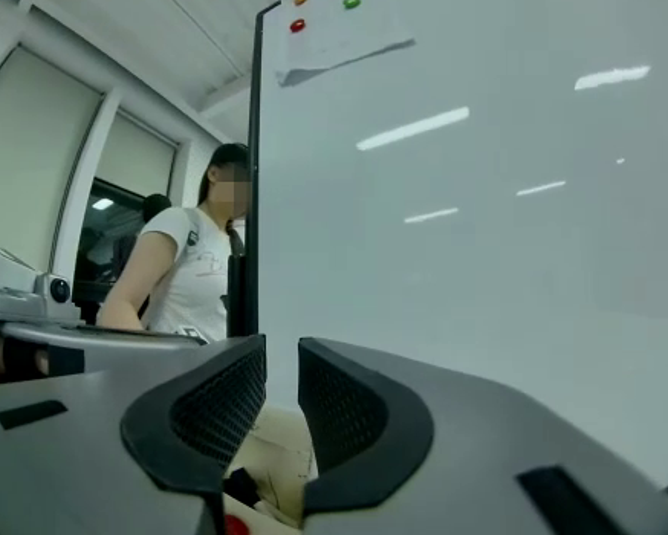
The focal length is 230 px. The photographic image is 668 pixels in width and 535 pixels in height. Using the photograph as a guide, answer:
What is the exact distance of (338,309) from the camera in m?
0.208

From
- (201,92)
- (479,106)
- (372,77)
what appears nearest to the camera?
(479,106)

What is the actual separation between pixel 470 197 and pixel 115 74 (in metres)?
2.126

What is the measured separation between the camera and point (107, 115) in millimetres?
893

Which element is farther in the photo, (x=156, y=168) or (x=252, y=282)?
(x=156, y=168)

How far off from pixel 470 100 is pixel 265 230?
246 mm

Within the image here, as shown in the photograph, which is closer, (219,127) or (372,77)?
(372,77)

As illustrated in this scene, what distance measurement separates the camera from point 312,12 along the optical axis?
244mm

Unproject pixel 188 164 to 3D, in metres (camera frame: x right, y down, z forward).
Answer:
(-1.187, -0.832, 1.528)

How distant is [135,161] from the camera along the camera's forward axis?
1.305 metres

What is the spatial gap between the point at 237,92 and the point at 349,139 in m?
1.604

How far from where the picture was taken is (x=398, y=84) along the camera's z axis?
0.647ft

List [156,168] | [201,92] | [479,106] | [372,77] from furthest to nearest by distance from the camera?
[156,168] → [201,92] → [372,77] → [479,106]

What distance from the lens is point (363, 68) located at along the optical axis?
8.32 inches

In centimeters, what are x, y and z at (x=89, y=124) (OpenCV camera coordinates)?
(-168.7, -94.2, 84.0)

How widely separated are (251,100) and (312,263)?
0.871 feet

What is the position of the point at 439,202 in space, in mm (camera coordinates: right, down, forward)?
(88, -50, 184)

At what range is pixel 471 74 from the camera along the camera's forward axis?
171 mm

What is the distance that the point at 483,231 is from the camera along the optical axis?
0.561 ft

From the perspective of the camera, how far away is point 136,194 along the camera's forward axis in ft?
4.528

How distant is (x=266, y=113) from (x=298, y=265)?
21.1cm

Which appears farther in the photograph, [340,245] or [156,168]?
[156,168]

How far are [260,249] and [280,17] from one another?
44.4cm
